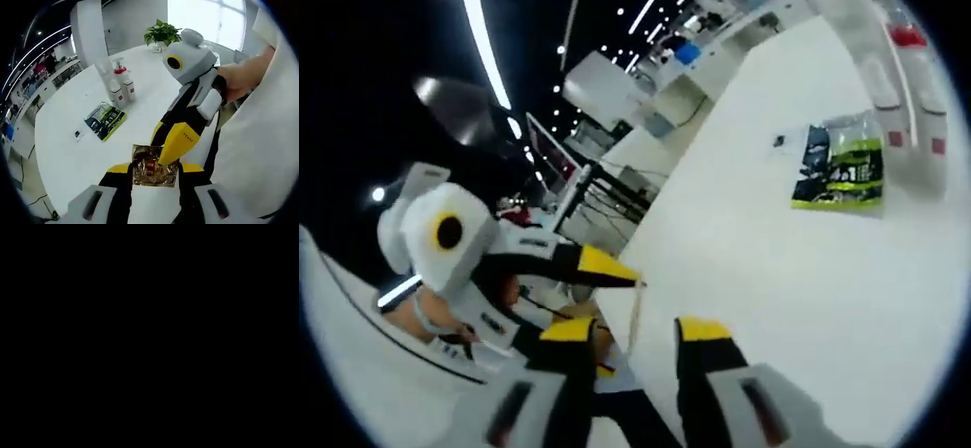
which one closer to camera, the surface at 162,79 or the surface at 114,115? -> It's the surface at 114,115.
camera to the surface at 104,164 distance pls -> Roughly 223 millimeters.
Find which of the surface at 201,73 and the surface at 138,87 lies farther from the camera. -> It's the surface at 138,87.
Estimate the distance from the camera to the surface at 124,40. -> Looks like 2230 millimeters.
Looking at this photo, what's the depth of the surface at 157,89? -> The camera is 414 millimeters from the surface at 157,89.
